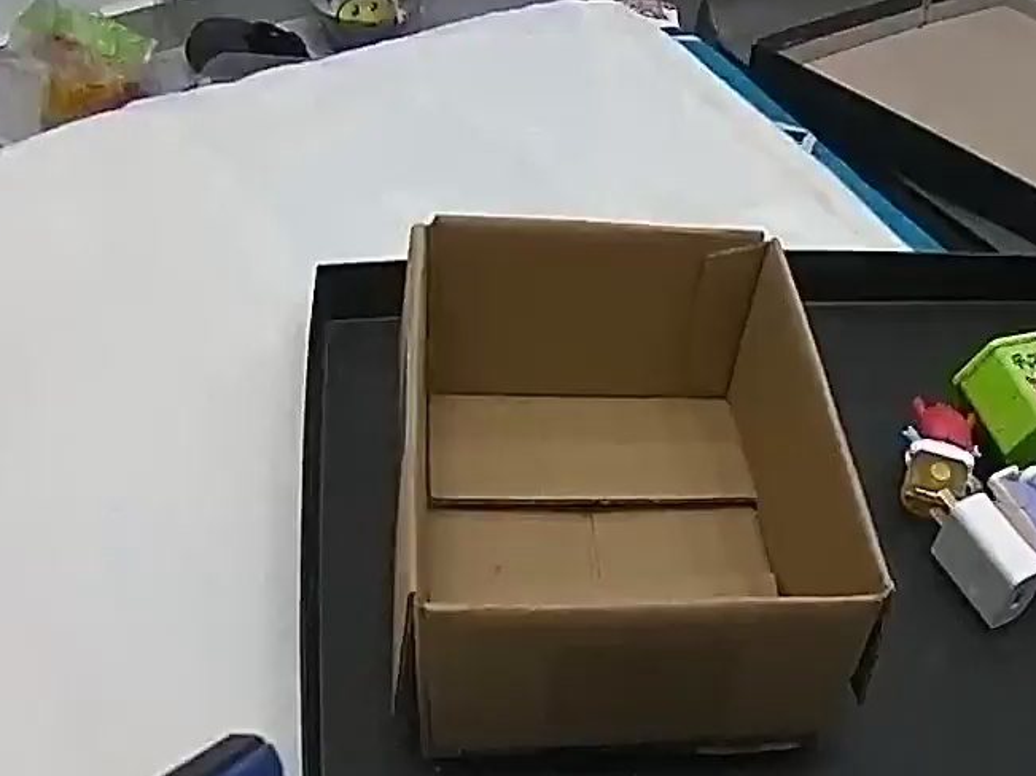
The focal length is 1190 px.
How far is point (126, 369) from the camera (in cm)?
55.0
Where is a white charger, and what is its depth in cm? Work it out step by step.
Pixel: (992, 568)
Opposite edges: (947, 511), (1026, 605)
Apparent span = sqrt((1026 - 947)^2 + (605 - 511)^2) = 123 px
True span: about 5.5 cm
Depth = focal length * true span / apparent span = 1190 * 5.5 / 123 = 53.2 cm
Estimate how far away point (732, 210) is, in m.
0.70
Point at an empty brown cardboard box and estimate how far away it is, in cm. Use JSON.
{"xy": [602, 501], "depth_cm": 52.4}
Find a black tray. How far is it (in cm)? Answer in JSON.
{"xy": [1008, 772], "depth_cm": 47.2}
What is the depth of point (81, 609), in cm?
45.6
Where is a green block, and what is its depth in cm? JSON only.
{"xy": [1027, 393], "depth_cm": 56.2}
